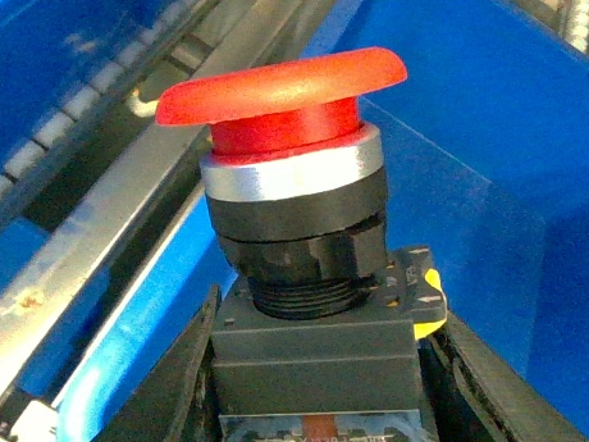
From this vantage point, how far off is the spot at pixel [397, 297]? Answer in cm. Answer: 8.1 centimetres
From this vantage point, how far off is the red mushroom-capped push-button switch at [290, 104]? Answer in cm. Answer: 6.9 centimetres
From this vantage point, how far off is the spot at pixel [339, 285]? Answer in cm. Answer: 7.9 centimetres
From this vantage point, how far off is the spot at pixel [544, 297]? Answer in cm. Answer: 51.4 centimetres
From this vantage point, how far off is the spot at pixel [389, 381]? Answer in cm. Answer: 7.6 centimetres
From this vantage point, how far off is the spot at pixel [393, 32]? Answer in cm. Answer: 47.4 centimetres
